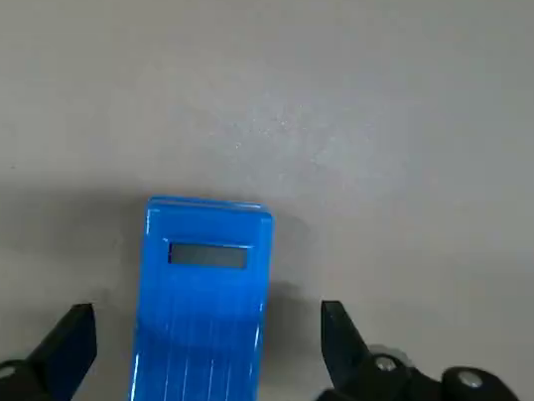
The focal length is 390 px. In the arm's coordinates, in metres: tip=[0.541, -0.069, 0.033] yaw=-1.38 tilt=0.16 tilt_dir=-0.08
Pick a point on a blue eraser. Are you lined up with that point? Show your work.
Blue eraser: at (202, 299)
Going straight down, the gripper lands at: (211, 305)
Error right in the picture ≈ -0.002 m
Error up in the picture ≈ 0.004 m
Picture right, in the arm's axes = (cos(yaw), sin(yaw)) = (cos(-1.38), sin(-1.38)) = (0.190, -0.982)
Picture up, in the arm's axes = (-sin(yaw), cos(yaw)) = (0.982, 0.190)
Move = error right × picture right + error up × picture up = -0.002 × (0.190, -0.982) + 0.004 × (0.982, 0.190) = (0.004, 0.003) m
New position = tip + move = (0.541, -0.069) + (0.004, 0.003) = (0.545, -0.066) m
Length of the move = √(0.004² + 0.003²) = 0.005 m
Lined up (within 0.02 m)? 0.005 < 0.02, so yes
